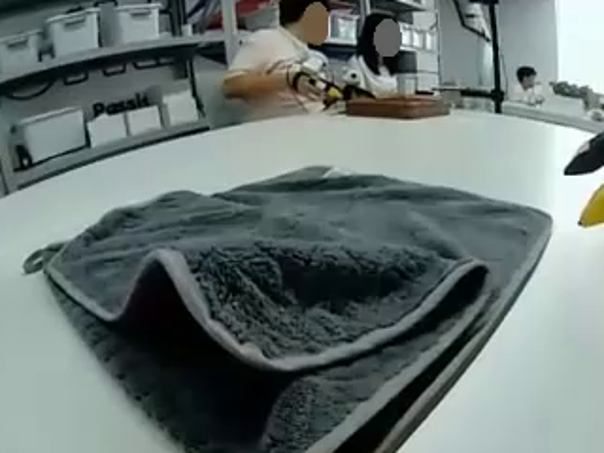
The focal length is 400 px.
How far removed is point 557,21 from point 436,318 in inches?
190.76

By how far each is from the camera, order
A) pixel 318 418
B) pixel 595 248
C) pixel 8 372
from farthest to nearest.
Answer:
pixel 595 248, pixel 8 372, pixel 318 418

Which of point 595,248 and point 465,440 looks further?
point 595,248

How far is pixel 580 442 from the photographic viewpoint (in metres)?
0.117

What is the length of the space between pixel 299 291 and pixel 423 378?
0.235 ft

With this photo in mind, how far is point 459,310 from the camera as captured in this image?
0.616ft

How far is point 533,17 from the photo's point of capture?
11.322 ft

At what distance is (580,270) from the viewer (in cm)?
26.9

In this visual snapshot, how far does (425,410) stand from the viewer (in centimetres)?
14.1

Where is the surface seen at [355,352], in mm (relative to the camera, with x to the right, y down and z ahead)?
(22, 51, 156)

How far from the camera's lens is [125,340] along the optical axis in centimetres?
18.6

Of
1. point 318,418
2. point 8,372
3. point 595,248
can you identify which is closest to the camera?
point 318,418

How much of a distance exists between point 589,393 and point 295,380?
14.3 cm

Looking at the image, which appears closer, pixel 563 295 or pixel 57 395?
pixel 57 395

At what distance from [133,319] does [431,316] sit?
14.9 centimetres

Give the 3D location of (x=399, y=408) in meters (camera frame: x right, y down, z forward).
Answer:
(0.038, 0.068, 0.139)

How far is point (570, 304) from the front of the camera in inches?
8.71

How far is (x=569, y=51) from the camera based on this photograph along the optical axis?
3.370m

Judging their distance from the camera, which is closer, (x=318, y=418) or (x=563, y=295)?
(x=318, y=418)

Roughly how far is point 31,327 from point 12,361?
0.122ft

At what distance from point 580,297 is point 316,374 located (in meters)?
0.209

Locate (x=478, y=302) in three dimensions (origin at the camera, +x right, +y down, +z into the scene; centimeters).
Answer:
(9.4, 3.7, 19.4)

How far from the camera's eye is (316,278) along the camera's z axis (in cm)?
19.4
